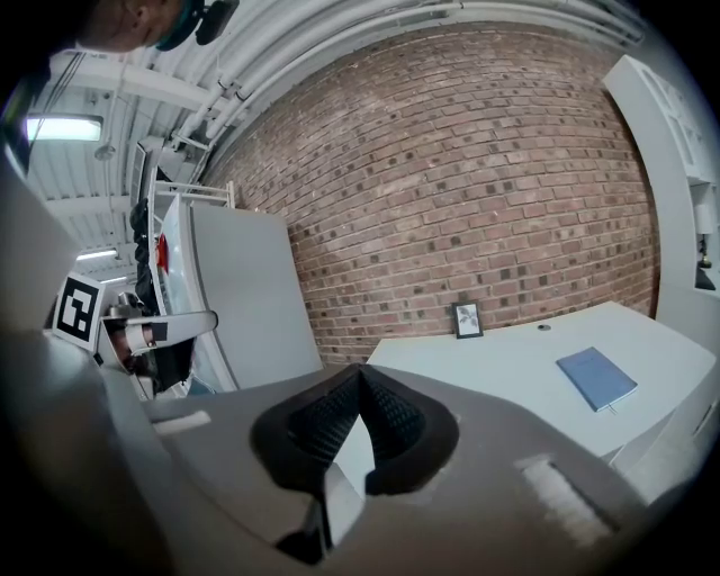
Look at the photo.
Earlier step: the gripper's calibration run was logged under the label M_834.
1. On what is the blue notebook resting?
The blue notebook is resting on the white desk.
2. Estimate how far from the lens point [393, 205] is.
Approx. 69.2 cm.
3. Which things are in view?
In view are a white desk, a blue notebook, a small framed picture, a brick wall, a black-and-white square marker, white pipes and ceiling lights.
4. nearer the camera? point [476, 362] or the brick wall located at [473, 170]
Point [476, 362].
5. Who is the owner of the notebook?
The photo cannot show that.
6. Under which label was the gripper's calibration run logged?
The calibration run was logged under the label M_834.
